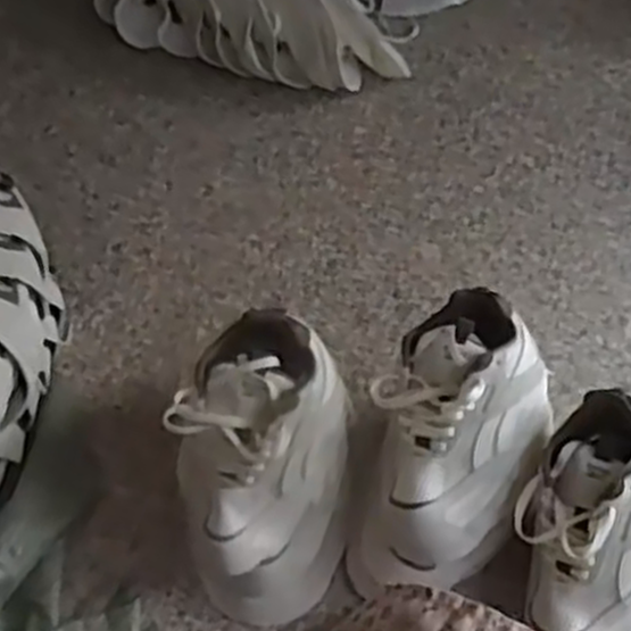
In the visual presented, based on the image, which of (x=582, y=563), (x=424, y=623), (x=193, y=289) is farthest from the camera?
(x=193, y=289)

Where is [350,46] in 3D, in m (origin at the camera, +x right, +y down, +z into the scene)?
(0.047, -0.357, 1.170)

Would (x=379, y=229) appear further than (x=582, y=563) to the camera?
Yes

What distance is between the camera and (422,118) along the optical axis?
1.19 meters

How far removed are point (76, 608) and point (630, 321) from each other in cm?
64.9

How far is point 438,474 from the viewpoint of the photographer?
780mm

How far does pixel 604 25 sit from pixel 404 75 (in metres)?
0.33

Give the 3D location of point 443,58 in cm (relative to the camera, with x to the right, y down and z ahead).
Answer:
(18.3, -36.7, 125.3)

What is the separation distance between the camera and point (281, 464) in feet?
2.60

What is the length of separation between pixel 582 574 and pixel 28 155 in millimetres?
861

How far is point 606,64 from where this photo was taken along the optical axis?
1232 mm

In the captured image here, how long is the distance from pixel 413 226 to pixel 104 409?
41.8cm

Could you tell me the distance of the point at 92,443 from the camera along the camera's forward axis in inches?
37.03

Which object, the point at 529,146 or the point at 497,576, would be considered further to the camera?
the point at 529,146

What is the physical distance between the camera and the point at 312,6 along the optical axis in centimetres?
116.7

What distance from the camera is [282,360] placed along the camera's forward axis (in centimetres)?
79.4

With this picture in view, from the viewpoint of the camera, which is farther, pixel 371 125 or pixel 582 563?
pixel 371 125

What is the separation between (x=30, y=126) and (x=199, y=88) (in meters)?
0.23

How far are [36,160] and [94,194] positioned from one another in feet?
0.34

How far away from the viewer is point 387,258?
1062mm

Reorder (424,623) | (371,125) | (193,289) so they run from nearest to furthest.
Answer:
(424,623), (193,289), (371,125)

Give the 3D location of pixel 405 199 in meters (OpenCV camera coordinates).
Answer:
(0.113, -0.146, 1.111)

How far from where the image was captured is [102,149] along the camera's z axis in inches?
46.79
